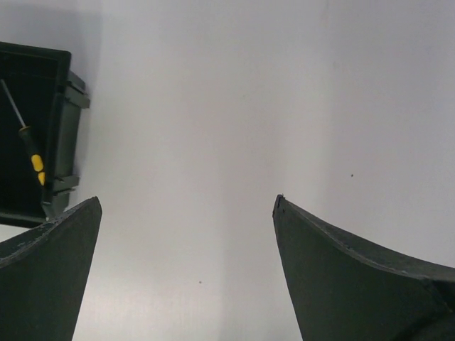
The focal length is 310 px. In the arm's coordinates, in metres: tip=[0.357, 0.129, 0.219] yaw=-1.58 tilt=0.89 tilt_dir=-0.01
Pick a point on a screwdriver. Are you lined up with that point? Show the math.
Screwdriver: pixel (26, 136)
Going straight down, the gripper lands at: (187, 184)
Error right in the image ≈ -0.177 m
Error up in the image ≈ 0.053 m
Image right, in the arm's axes = (cos(yaw), sin(yaw)) = (cos(-1.58), sin(-1.58)) = (-0.009, -1.000)
Image up, in the arm's axes = (-sin(yaw), cos(yaw)) = (1.000, -0.009)
Move = error right · image right + error up · image up = -0.177 · (-0.009, -1.000) + 0.053 · (1.000, -0.009) = (0.055, 0.177) m
Target = tip + move = (0.357, 0.129) + (0.055, 0.177) = (0.412, 0.306) m
Distance to move = √(0.055² + 0.177²) = 0.185 m
Lined up (within 0.02 m)? 0.185 ≥ 0.02, so no
